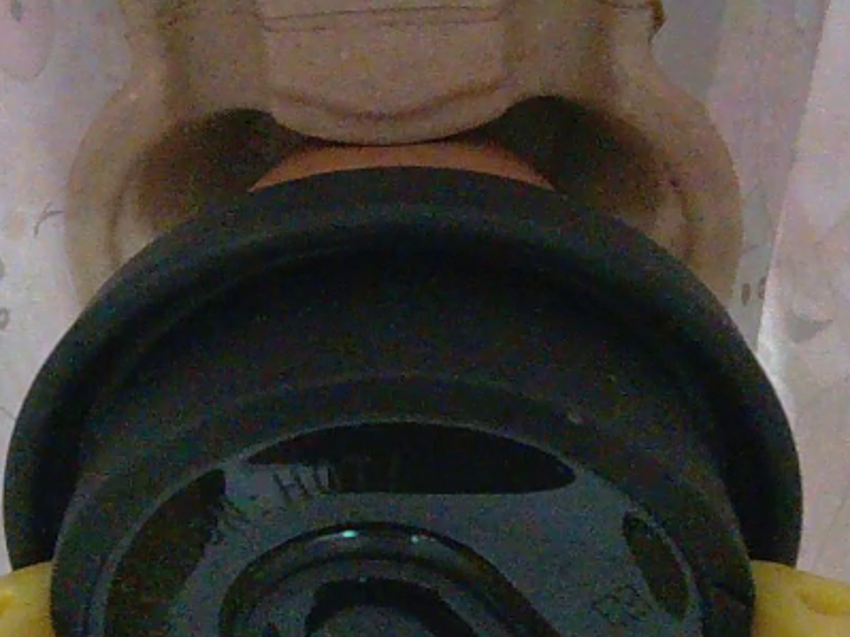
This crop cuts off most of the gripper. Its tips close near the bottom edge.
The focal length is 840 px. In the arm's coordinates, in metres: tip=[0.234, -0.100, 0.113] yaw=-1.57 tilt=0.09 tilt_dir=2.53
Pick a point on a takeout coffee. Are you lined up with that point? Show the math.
Takeout coffee: pixel (401, 488)
Going straight down, the gripper lands at: (405, 608)
Offset right in the image ≈ 0.000 m
Offset up in the image ≈ 0.028 m
Image right, in the arm's axes = (cos(yaw), sin(yaw)) = (cos(-1.57), sin(-1.57)) = (0.001, -1.000)
Image up, in the arm's axes = (-sin(yaw), cos(yaw)) = (1.000, 0.001)
Move = offset right × image right + offset up × image up = 0.000 × (0.001, -1.000) + 0.028 × (1.000, 0.001) = (0.028, 0.000) m
New position = tip + move = (0.234, -0.100) + (0.028, 0.000) = (0.262, -0.100) m
Length of the move = √(0.028² + 0.000²) = 0.028 m
Lined up (within 0.02 m)? 0.028 ≥ 0.02, so no
